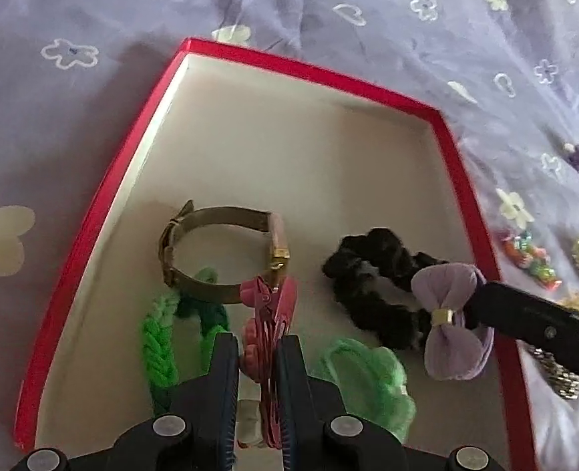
**Determine whether the pink hair clip at (x=268, y=331) is positioned farther from the camera than the point at (x=192, y=236).
A) No
B) Yes**
A)

**Determine whether the black scrunchie at (x=380, y=290) is positioned farther from the camera than the bow at (x=451, y=321).
A) Yes
B) No**
A)

**Determine whether the point at (x=473, y=387) is positioned farther from the camera than the point at (x=235, y=202).
A) Yes
B) No**
B)

**Determine whether the gold-toned watch at (x=220, y=256) is positioned farther from the camera than the point at (x=414, y=63).
A) Yes
B) No**
B)

**Determine whether the point at (x=248, y=212) is positioned farther from the camera than the point at (x=31, y=419).
A) Yes
B) No**
A)

